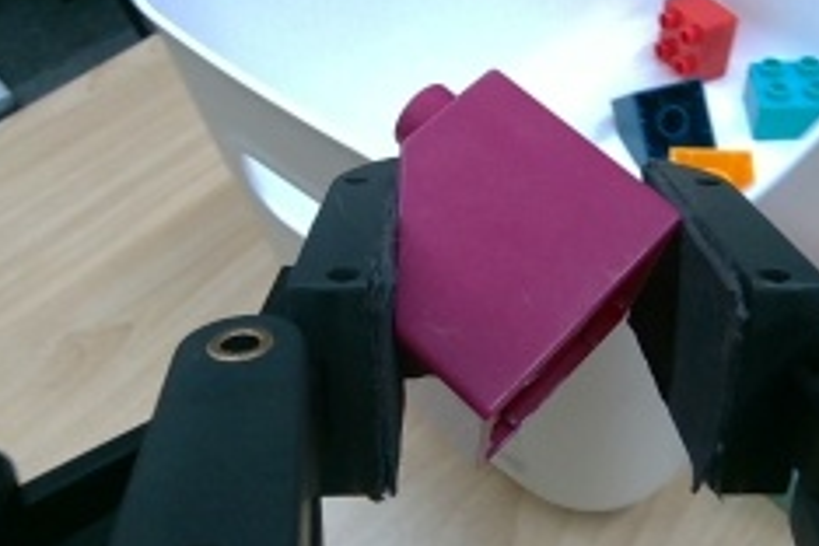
estimated width of the magenta block near 533,229 (cm): 3.6
sensor-to-red block near 698,22 distance (cm): 34.1
estimated 3D distance, the teal block near 792,96 to the magenta block near 533,229 (cm): 26.7
